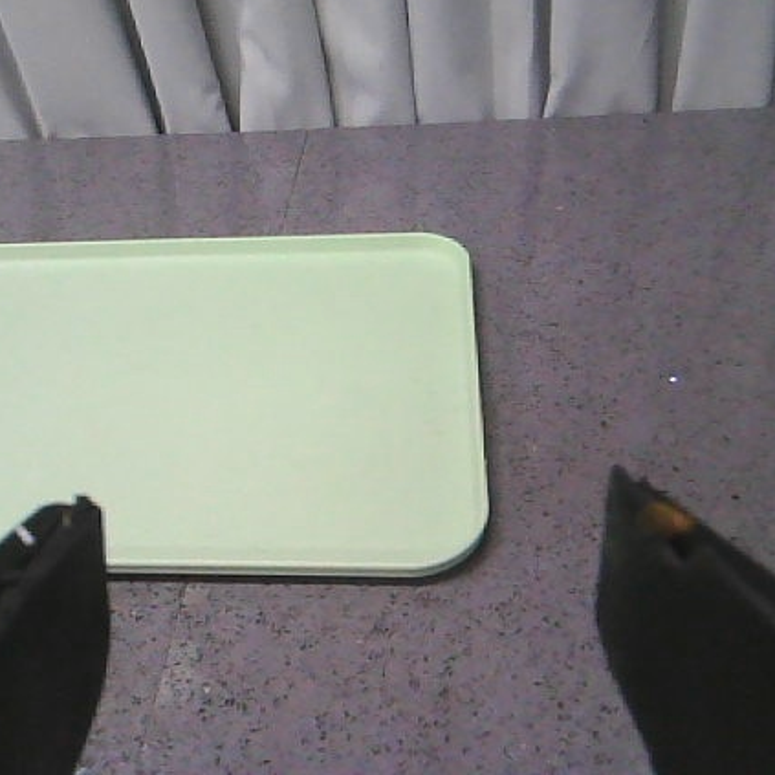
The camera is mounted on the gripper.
If the end effector travels 0.5 m straight along where it's pointed, does it stop short of the light-green tray at <259, 400>? Answer yes or no.
No.
Would the gripper have to move left or right to meet the light-green tray at <259, 400>?
Left.
